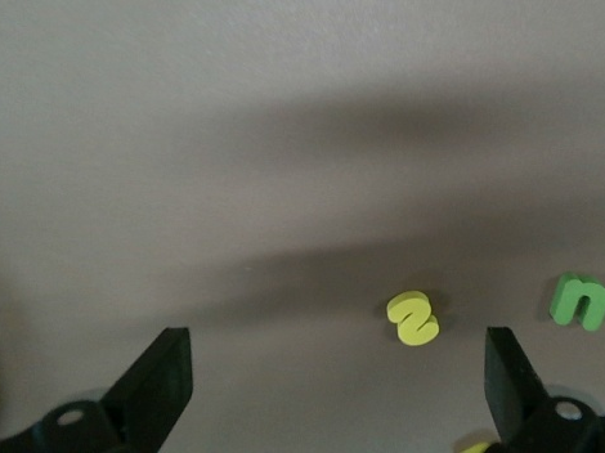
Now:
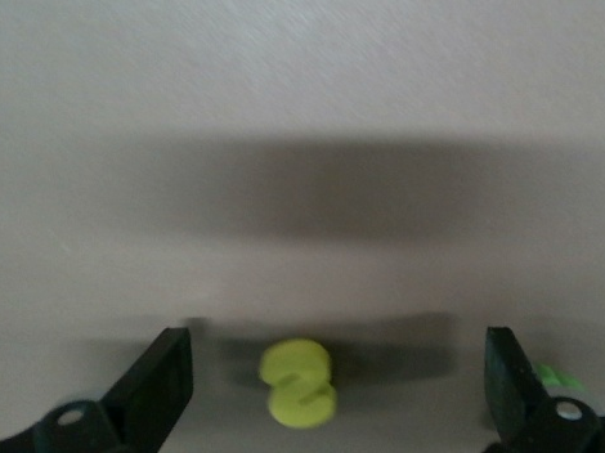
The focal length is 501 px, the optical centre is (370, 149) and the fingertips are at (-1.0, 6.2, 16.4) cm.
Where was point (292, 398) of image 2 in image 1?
[411, 327]
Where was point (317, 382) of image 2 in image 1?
[426, 315]
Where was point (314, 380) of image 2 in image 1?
[423, 314]
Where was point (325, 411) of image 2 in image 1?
[433, 331]
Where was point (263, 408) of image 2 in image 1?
[393, 337]
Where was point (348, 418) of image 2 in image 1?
[448, 332]
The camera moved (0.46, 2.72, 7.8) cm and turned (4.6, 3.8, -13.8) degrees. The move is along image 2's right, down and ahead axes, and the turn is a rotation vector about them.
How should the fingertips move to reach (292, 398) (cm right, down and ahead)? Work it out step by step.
Match in image 1: (411, 327)
Lens distortion: small
With the camera's turn undone = (411, 327) rotated by (-4.6, -3.8, 13.8) degrees = (329, 374)
Parallax in x = 329 - 292 = 37 px
Pixels from centre = 329 - 370 = -41 px
Depth = (focal length · move right - pixels from centre · move ahead) / parallax = (501 · 0.46 - (-41) · 7.8) / 37 = (230.46 - (-319.8)) / 37 = 550.26 / 37 = 14.9 cm
Right of the camera = (x - centre x) · depth / focal length = (292 - 370) · 14.9 / 501 = -2.3 cm
Down from the camera = (y - centre y) · depth / focal length = (398 - 149) · 14.9 / 501 = 7.4 cm
Offset = (right, down, depth) - fingertips = (-2.3, 7.4, 14.9) - (-1.0, 6.2, 16.4) = (-1.3, 1.2, -1.5) cm
Between the fingers? maybe
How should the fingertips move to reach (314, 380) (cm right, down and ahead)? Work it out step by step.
Match in image 1: (423, 314)
Lens distortion: small
With the camera's turn undone = (423, 314) rotated by (-4.6, -3.8, 13.8) degrees = (344, 363)
Parallax in x = 344 - 314 = 30 px
Pixels from centre = 344 - 370 = -26 px
Depth = (focal length · move right - pixels from centre · move ahead) / parallax = (501 · 0.46 - (-26) · 7.8) / 30 = (230.46 - (-202.8)) / 30 = 433.26 / 30 = 14.4 cm
Right of the camera = (x - centre x) · depth / focal length = (314 - 370) · 14.4 / 501 = -1.6 cm
Down from the camera = (y - centre y) · depth / focal length = (380 - 149) · 14.4 / 501 = 6.6 cm
Offset = (right, down, depth) - fingertips = (-1.6, 6.6, 14.4) - (-1.0, 6.2, 16.4) = (-0.6, 0.4, -2.0) cm
Between the fingers? yes
